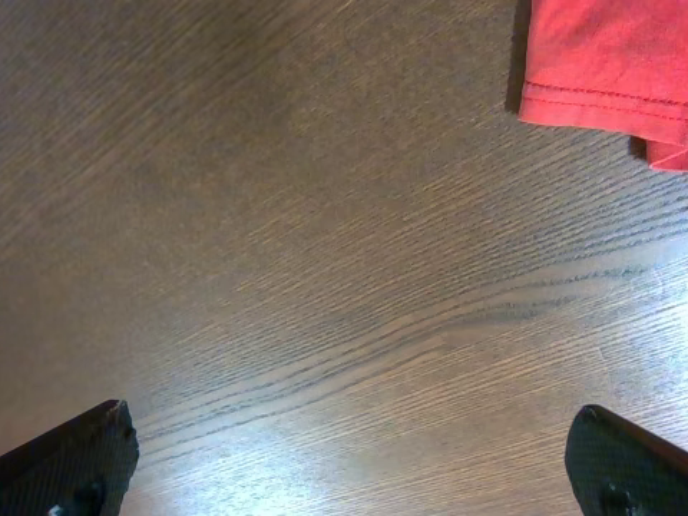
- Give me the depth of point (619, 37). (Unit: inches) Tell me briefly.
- Maybe 6.9 in.
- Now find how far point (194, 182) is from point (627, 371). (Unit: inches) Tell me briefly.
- Straight line: 9.6 in.
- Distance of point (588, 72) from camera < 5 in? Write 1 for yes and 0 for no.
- 0
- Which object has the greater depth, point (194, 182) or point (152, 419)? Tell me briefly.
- Point (152, 419), it's more distant.
